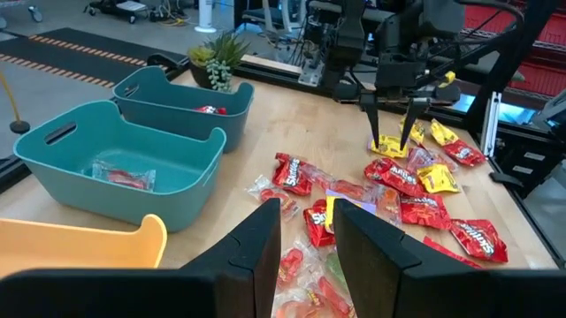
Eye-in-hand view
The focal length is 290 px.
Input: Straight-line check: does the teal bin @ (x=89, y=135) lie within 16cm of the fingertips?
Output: Nope.
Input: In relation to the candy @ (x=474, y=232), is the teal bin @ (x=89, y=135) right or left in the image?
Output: Left.
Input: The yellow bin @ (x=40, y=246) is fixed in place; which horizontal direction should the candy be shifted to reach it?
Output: Left.
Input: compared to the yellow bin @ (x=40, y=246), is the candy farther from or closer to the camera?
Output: Farther.
